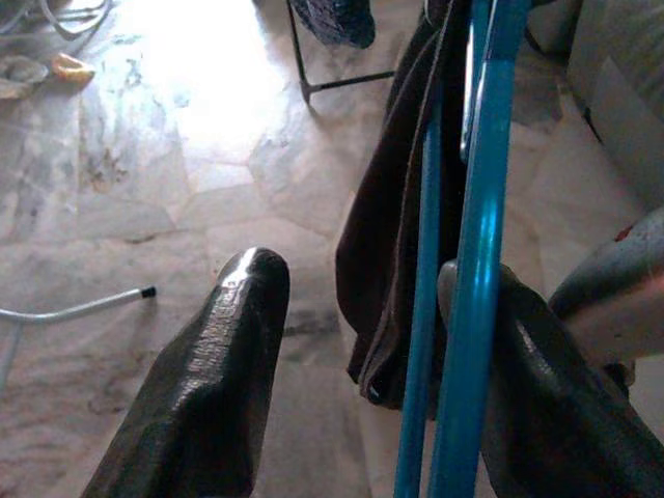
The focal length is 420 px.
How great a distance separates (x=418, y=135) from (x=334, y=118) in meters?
1.09

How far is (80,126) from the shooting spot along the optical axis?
129.2 centimetres

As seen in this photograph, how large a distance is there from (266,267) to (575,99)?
1270mm

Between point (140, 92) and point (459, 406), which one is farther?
point (140, 92)

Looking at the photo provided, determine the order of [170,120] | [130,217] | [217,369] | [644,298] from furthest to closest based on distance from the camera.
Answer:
[170,120], [130,217], [644,298], [217,369]

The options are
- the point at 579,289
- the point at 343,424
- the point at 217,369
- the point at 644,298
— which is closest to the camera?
the point at 217,369

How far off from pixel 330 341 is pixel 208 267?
1.081ft

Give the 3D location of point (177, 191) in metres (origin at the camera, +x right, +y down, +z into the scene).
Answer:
(-0.406, -0.142, 1.082)

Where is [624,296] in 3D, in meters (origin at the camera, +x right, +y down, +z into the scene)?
(0.204, 0.035, 0.298)

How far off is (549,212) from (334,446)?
661 millimetres

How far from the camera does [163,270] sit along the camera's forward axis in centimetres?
94.6

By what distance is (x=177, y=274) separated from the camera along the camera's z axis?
3.066 feet

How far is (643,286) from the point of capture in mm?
279

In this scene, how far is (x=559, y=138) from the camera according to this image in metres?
1.04

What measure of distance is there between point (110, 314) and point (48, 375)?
0.522 feet

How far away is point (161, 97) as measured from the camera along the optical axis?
1.33m

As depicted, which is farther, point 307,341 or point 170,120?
point 170,120

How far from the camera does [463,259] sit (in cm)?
6.8

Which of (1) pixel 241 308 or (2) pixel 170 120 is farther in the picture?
(2) pixel 170 120

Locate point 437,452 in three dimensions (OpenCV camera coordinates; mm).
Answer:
(16, 32, 65)

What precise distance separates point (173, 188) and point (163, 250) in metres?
0.20

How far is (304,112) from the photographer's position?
1204 millimetres

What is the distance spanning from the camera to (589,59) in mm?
959
